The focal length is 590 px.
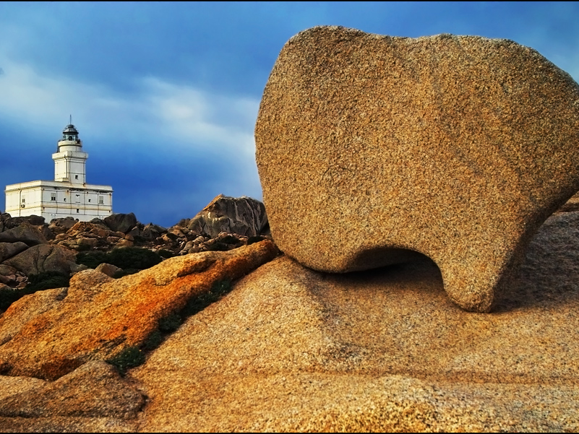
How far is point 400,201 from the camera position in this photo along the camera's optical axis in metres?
10.4

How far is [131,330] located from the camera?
10418mm

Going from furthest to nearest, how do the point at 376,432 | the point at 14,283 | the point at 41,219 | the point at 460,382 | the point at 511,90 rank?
the point at 41,219 > the point at 14,283 > the point at 511,90 > the point at 460,382 > the point at 376,432

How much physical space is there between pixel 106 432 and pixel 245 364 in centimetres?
253

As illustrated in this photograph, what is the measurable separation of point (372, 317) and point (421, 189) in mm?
2406

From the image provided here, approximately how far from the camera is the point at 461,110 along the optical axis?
996cm

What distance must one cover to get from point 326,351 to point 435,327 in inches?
84.7

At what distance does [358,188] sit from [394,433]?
17.3 feet

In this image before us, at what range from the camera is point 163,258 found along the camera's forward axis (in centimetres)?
2378

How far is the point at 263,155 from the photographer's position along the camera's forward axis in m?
12.0

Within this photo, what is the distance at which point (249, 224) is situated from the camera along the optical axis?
33437 mm

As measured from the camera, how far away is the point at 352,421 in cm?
659

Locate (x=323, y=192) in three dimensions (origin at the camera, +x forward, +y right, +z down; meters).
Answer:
(11.21, 0.65, -0.47)

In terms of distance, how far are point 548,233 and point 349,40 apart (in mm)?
5839

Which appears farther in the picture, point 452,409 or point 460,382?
point 460,382

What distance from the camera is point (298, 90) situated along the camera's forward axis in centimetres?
1139

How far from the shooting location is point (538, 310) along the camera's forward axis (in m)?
10.1

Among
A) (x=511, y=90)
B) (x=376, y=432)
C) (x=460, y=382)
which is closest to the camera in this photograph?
(x=376, y=432)

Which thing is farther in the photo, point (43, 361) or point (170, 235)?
point (170, 235)

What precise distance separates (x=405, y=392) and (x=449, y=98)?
5.35 metres

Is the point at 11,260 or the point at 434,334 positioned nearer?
the point at 434,334

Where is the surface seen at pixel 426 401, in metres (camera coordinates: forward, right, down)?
(6.72, 1.58, 2.13)

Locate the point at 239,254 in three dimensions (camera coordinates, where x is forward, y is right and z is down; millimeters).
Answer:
(12833, -1089, 821)
